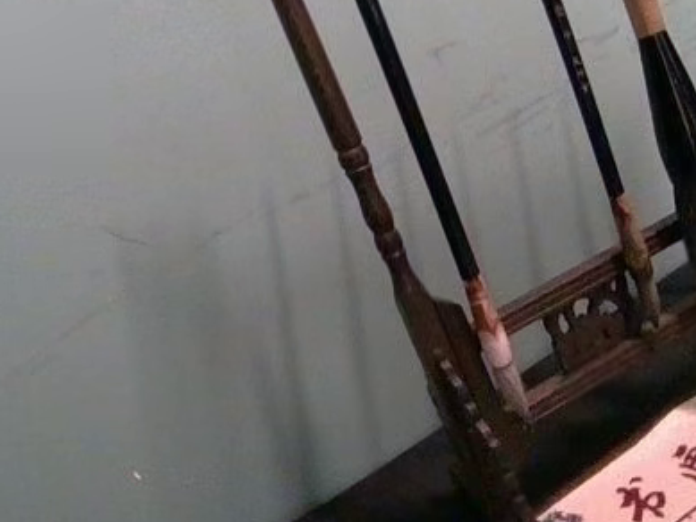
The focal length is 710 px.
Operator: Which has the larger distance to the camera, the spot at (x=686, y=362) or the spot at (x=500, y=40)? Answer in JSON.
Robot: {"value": "spot at (x=500, y=40)"}
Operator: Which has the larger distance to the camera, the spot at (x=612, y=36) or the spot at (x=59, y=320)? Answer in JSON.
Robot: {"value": "spot at (x=612, y=36)"}
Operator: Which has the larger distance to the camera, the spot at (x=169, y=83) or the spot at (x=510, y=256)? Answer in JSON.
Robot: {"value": "spot at (x=510, y=256)"}
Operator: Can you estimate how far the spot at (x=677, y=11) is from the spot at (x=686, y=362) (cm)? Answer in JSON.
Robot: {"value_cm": 24.5}
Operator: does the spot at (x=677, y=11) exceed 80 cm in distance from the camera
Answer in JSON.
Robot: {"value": false}
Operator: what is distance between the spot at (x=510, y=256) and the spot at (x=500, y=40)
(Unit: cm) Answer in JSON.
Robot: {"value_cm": 13.2}
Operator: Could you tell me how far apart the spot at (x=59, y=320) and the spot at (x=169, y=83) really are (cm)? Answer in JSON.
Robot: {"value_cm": 13.6}
